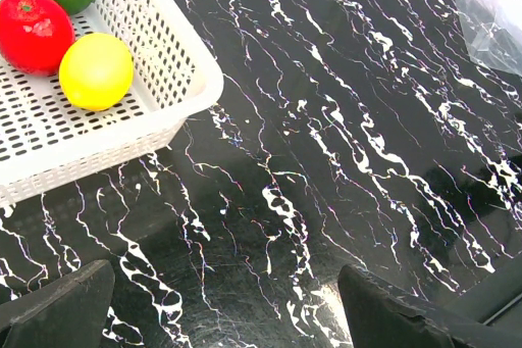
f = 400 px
Input: To lose sight of the red fruit at (33, 28) as quickly as possible by panning, which way should the camera go, right or left?
Options: left | right
Output: right
Input: Would the red fruit at (33, 28) have to move leftward in the picture to reach its centre?
Options: no | yes
Output: no
